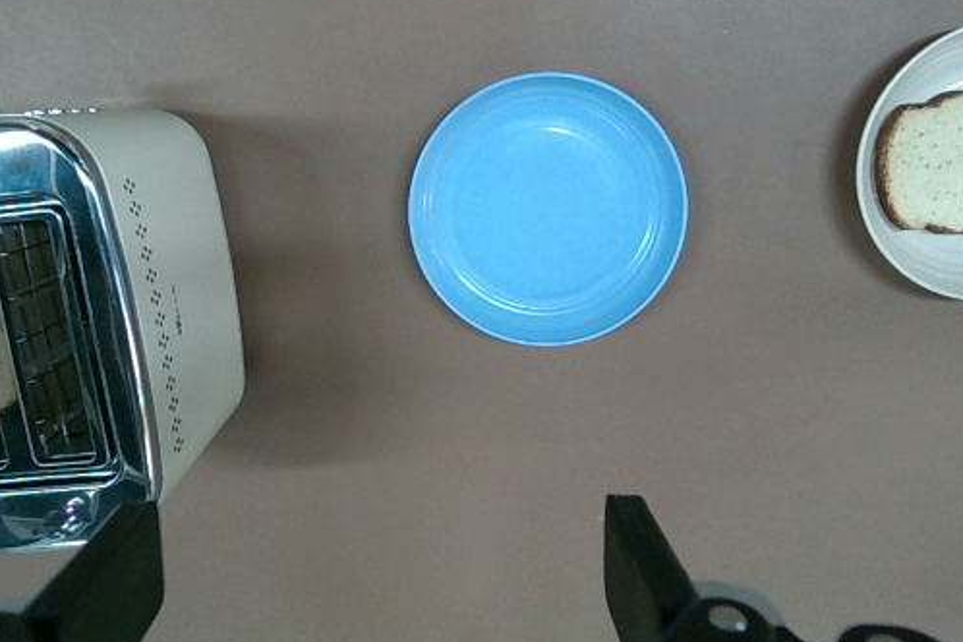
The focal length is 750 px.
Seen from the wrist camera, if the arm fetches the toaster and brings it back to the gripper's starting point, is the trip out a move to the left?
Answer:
yes
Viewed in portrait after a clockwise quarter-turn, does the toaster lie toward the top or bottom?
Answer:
top
